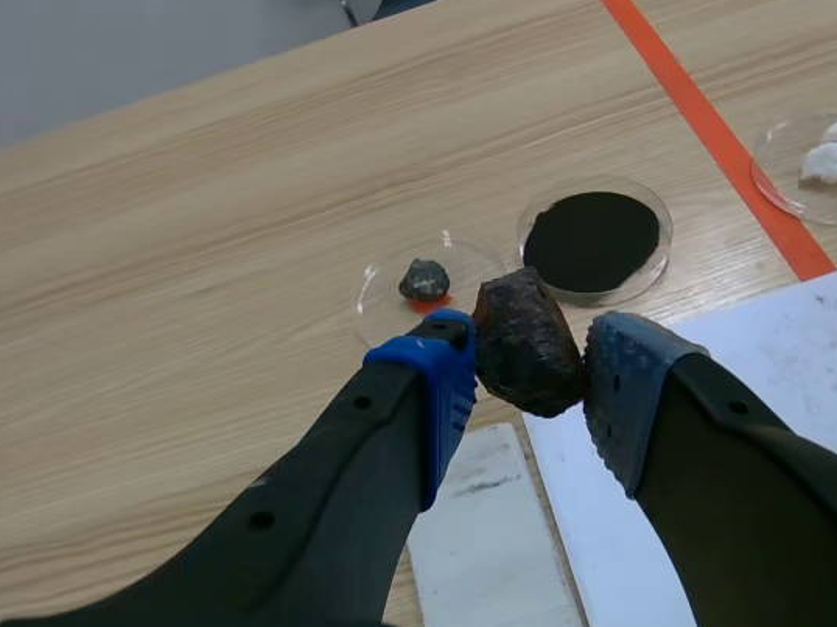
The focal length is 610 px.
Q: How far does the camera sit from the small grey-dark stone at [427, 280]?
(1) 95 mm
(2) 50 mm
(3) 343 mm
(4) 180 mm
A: 3
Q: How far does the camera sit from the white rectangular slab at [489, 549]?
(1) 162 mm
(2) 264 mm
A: 2
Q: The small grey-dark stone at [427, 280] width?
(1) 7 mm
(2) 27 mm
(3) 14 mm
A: 2
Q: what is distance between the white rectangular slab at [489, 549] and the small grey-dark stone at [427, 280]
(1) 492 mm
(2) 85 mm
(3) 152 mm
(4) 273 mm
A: 3
